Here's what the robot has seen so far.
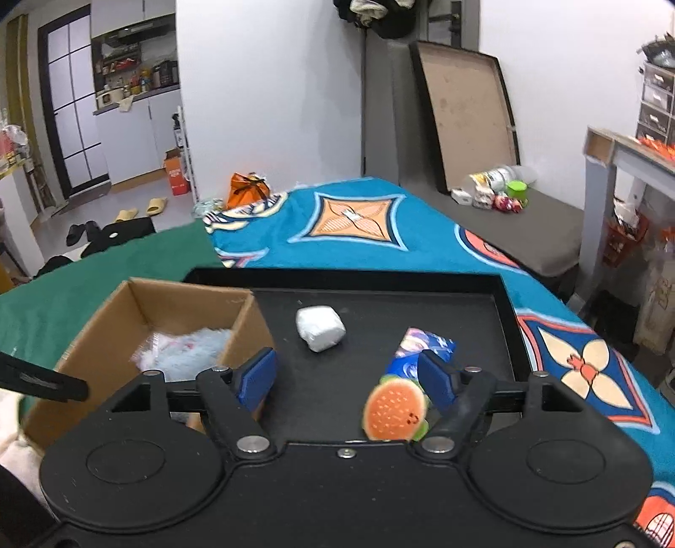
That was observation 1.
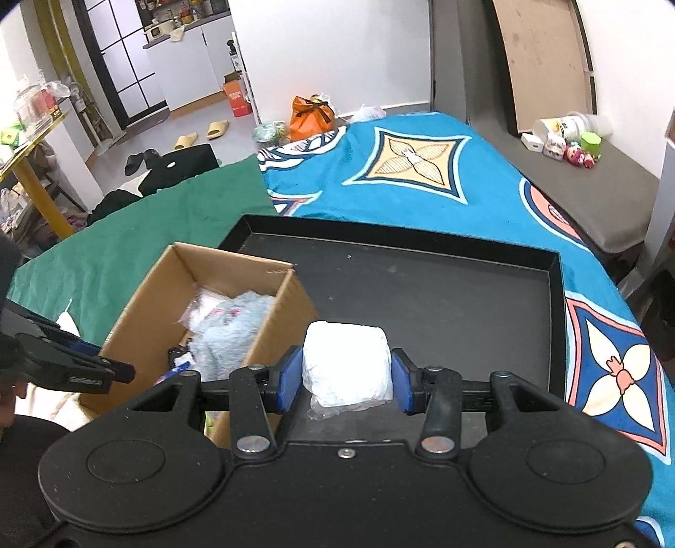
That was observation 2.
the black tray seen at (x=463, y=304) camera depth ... 0.307m.
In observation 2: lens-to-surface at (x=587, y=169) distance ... 0.480m.
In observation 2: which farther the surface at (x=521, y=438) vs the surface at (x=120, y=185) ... The surface at (x=120, y=185).
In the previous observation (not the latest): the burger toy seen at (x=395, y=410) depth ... 0.223m.
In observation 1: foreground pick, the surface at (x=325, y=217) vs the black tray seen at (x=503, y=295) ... The black tray seen at (x=503, y=295).
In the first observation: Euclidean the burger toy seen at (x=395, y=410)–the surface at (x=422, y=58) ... 0.769m.
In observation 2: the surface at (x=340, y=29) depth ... 1.077m.
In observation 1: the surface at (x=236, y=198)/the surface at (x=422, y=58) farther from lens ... The surface at (x=236, y=198).
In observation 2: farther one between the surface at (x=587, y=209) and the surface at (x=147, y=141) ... The surface at (x=147, y=141).
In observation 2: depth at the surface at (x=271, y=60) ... 1.125m.
